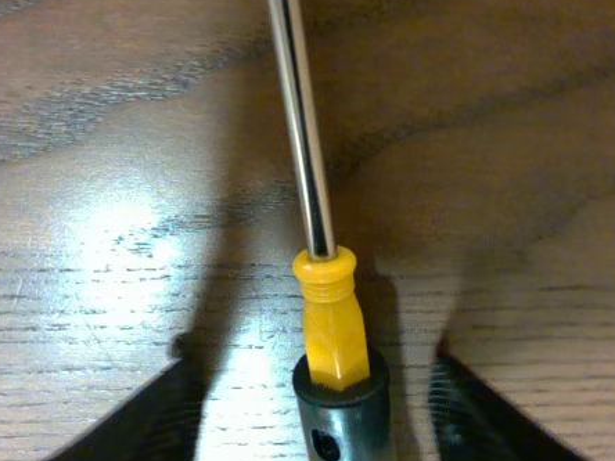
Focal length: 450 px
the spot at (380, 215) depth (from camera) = 78 mm
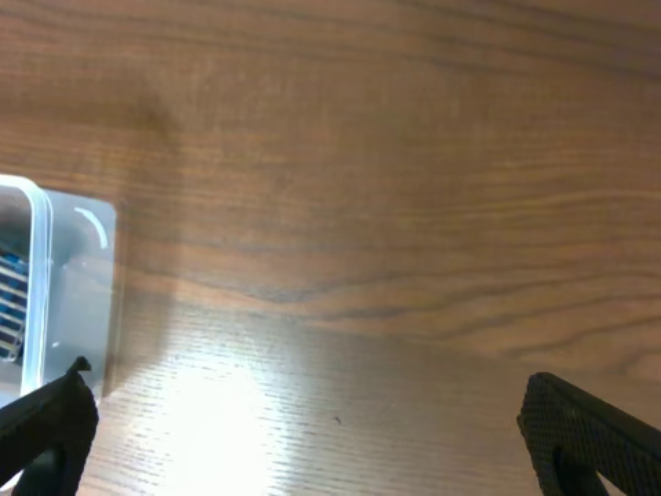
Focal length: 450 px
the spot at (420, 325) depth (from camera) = 319 mm
